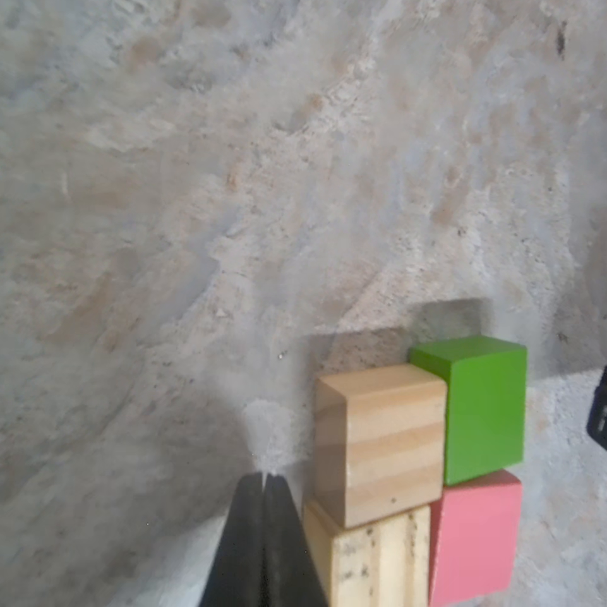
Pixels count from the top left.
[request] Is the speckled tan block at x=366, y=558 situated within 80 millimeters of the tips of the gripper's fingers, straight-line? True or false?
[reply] true
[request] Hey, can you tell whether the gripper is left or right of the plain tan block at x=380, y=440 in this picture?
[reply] left
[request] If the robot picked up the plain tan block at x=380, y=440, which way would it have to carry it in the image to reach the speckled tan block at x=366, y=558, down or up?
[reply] down
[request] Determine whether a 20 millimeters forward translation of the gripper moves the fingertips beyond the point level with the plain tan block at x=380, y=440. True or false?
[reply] true
